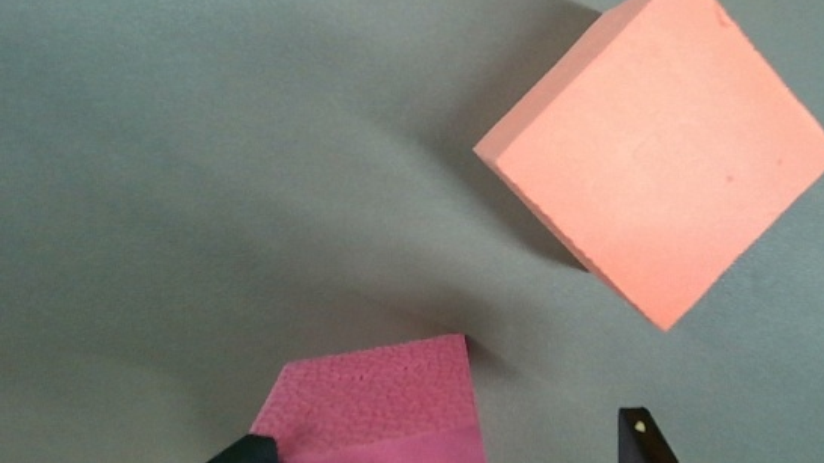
### How far is the orange block near (661, 145) from my fingertips? Tell me briefly.
9.4 centimeters from the fingertips.

### how much left or right till im lined up with the pink block near (373, 429)
Answer in a sentence.
That's 1.8 centimeters left.

